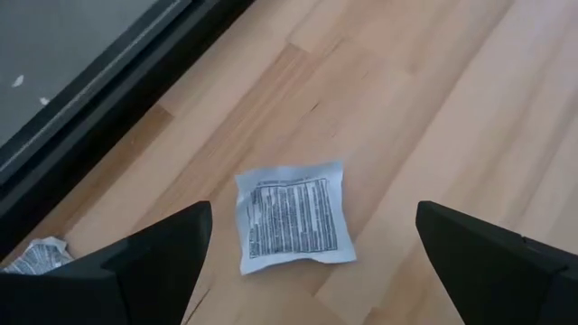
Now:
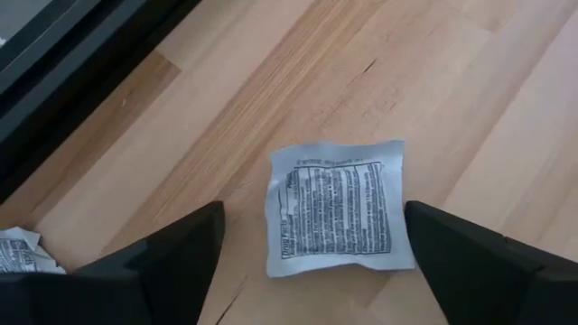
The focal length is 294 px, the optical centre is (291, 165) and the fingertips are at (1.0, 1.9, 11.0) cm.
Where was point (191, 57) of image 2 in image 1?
[183, 106]
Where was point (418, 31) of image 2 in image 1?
[354, 76]
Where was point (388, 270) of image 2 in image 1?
[335, 263]
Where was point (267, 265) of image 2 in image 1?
[241, 264]
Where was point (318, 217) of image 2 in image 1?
[278, 224]
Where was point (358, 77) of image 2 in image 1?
[307, 114]
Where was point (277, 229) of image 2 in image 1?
[247, 236]
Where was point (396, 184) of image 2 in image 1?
[337, 195]
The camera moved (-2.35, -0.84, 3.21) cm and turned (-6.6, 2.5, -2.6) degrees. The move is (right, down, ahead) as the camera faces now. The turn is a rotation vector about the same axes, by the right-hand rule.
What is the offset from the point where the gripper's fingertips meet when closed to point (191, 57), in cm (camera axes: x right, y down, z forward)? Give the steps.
Match in image 1: (183, 106)
Lens distortion: small
Corrected for the turn = (183, 106) rotated by (6.6, -2.5, 2.6) degrees = (168, 63)
Disparity in x = 168 − 191 = -23 px
Pixels from centre = 168 − 291 = -123 px
Depth = (focal length × move right − pixels from centre × move ahead) / disparity = (294 × (-2.35) − (-123) × 3.21) / (-23) = (-690.9 − (-394.83)) / (-23) = -296.07 / (-23) = 12.9 cm
Right of the camera = (x − centre x) × depth / focal length = (191 − 291) × 12.9 / 294 = -4.4 cm
Down from the camera = (y − centre y) × depth / focal length = (57 − 165) × 12.9 / 294 = -4.7 cm
From the fingertips = (right, down, depth) − fingertips = (-4.4, -4.7, 12.9) − (1.0, 1.9, 11.0) = (-5.4, -6.6, 1.9) cm
Between the fingers? no
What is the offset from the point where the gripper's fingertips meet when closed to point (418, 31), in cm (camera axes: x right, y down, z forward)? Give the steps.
Match in image 1: (354, 76)
Lens distortion: small
Corrected for the turn = (354, 76) rotated by (6.6, -2.5, 2.6) degrees = (348, 41)
Disparity in x = 348 − 418 = -70 px
Pixels from centre = 348 − 291 = 57 px
Depth = (focal length × move right − pixels from centre × move ahead) / disparity = (294 × (-2.35) − 57 × 3.21) / (-70) = (-690.9 − 182.97) / (-70) = -873.87 / (-70) = 12.5 cm
Right of the camera = (x − centre x) × depth / focal length = (418 − 291) × 12.5 / 294 = 5.4 cm
Down from the camera = (y − centre y) × depth / focal length = (31 − 165) × 12.5 / 294 = -5.7 cm
From the fingertips = (right, down, depth) − fingertips = (5.4, -5.7, 12.5) − (1.0, 1.9, 11.0) = (4.4, -7.6, 1.5) cm
Between the fingers? no
